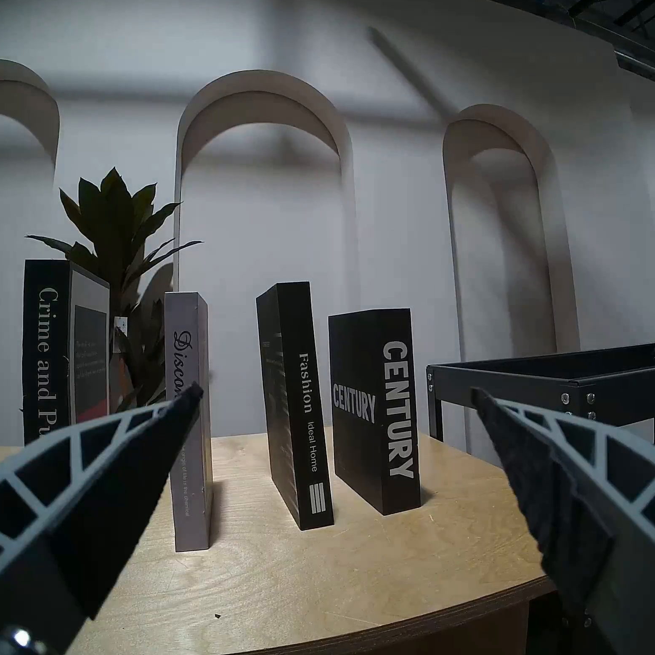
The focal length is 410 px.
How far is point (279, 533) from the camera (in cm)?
38.5
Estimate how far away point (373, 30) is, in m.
2.066
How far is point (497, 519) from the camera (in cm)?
38.6
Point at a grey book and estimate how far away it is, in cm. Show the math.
Position in the image: (183, 307)
Edge pixels: (184, 292), (192, 550)
Size in the image = sqrt((192 - 184)^2 + (550 - 292)^2) = 258 px
True size ≈ 23.8 cm
Distance = focal length * true size / size in the image = 410 * 23.8 / 258 = 37.8 cm
